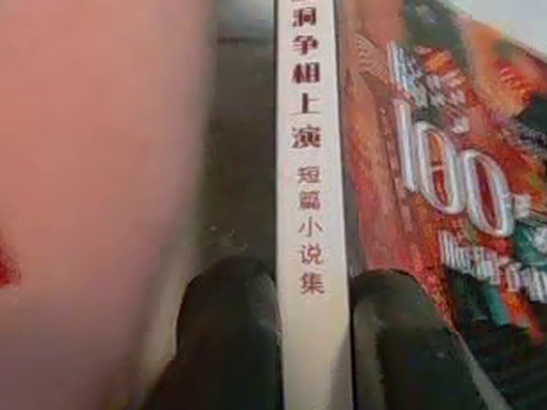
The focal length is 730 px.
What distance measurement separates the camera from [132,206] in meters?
0.084

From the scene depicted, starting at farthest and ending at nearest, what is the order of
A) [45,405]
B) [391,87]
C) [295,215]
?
1. [391,87]
2. [295,215]
3. [45,405]

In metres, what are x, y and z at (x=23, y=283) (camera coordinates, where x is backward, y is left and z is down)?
(-0.069, 0.024, 0.008)

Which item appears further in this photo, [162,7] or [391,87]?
[391,87]

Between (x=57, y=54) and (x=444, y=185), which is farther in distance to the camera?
(x=444, y=185)

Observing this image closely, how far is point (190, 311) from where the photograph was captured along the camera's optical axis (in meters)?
0.083

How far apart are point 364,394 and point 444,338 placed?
0.035ft

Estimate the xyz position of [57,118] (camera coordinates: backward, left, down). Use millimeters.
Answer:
(-79, 24, -9)

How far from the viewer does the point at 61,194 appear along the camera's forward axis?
76mm

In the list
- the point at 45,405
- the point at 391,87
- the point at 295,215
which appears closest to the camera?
the point at 45,405

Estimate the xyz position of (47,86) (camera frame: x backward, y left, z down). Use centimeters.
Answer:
(-7.9, 2.5, -1.3)

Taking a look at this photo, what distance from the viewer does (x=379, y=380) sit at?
0.243 feet

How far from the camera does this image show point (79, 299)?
0.242ft

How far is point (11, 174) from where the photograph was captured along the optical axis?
7.3cm

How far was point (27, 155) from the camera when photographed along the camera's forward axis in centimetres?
7.5

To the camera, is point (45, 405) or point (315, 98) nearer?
point (45, 405)

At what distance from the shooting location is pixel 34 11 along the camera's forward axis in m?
0.083

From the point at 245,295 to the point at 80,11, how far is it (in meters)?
0.040

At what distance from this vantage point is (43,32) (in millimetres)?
83

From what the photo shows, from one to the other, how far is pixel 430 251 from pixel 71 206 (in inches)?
3.75

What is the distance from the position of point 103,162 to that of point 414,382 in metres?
0.042

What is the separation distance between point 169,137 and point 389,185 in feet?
0.214

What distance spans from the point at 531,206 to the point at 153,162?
0.123 m
